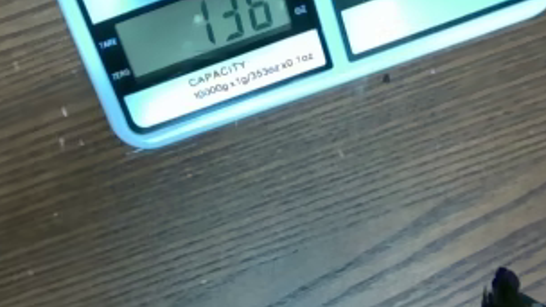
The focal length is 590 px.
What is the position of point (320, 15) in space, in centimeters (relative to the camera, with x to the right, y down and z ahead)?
(1.4, -4.3, 18.3)

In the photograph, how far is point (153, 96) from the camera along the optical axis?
0.183 metres

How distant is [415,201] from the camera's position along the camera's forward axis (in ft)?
0.727

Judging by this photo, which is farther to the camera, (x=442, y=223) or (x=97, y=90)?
(x=442, y=223)

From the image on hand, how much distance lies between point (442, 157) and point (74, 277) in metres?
0.141

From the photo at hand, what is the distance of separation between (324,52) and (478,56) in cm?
6.0

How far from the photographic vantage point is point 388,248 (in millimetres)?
225

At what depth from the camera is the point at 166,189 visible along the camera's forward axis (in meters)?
0.208

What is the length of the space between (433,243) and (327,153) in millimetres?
54

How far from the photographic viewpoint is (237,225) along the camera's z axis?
0.215m

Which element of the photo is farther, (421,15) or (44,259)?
(44,259)

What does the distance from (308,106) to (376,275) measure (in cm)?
7.0

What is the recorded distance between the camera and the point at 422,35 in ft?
0.626

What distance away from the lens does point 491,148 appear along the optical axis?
22.0cm

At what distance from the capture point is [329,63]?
0.189 meters

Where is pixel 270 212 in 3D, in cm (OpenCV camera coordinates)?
(-0.2, 2.1, 21.5)

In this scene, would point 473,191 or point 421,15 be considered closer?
point 421,15
